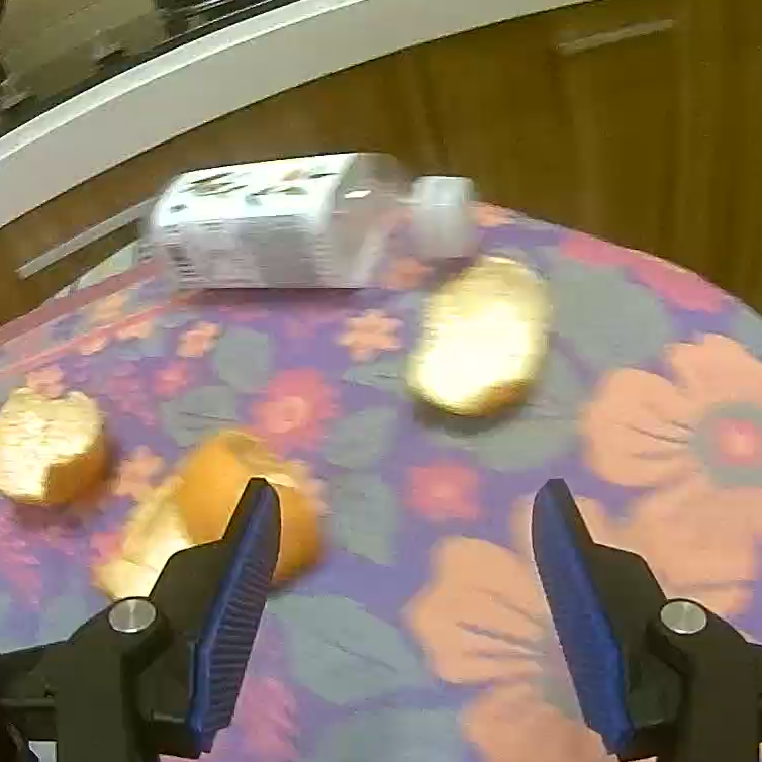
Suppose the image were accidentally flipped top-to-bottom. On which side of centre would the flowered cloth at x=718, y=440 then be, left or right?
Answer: Right.
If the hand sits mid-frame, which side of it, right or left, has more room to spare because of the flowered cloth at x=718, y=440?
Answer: Left.
